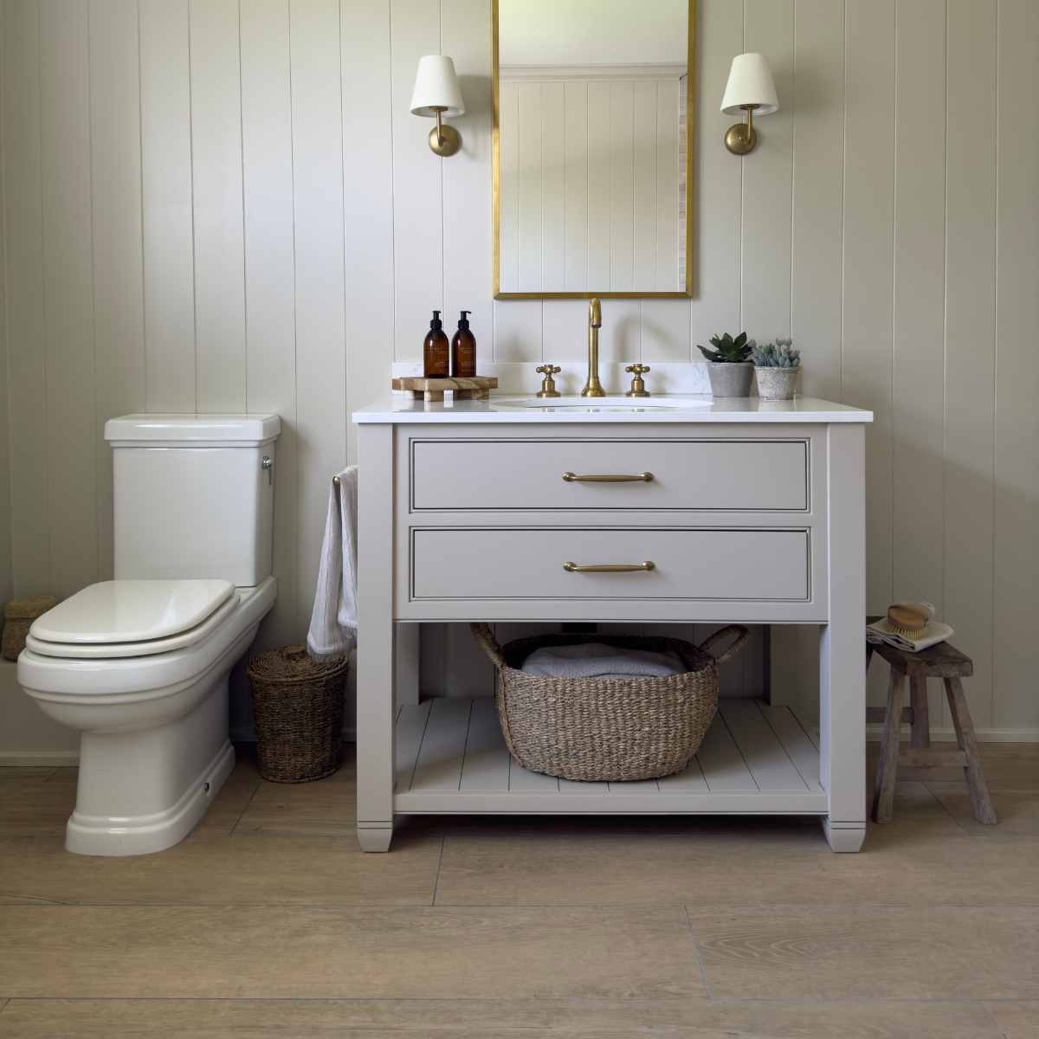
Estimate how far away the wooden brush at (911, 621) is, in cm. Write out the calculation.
Edge pixels: (886, 618), (929, 618)
True size parallel to the image plane ~ 9.2 cm
Size in pixels = 929 - 886 = 43 px
Focal length ~ 1000 px
Distance from the camera = focal length * true size / size in pixels = 1000 * 9.2 / 43 = 214.0 cm
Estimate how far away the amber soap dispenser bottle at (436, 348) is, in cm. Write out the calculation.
Edge pixels: (436, 310), (436, 377)
True size parallel to the image plane ~ 15.6 cm
Size in pixels = 377 - 310 = 67 px
Distance from the camera = focal length * true size / size in pixels = 1000 * 15.6 / 67 = 232.8 cm
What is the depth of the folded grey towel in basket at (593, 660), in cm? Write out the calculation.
Edge pixels: (522, 664), (684, 664)
True size parallel to the image plane ~ 34.6 cm
Size in pixels = 684 - 522 = 162 px
Distance from the camera = focal length * true size / size in pixels = 1000 * 34.6 / 162 = 213.6 cm
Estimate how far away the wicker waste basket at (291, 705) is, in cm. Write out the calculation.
Edge pixels: (297, 644), (297, 783)
True size parallel to the image plane ~ 32.0 cm
Size in pixels = 783 - 644 = 139 px
Distance from the camera = focal length * true size / size in pixels = 1000 * 32.0 / 139 = 230.2 cm
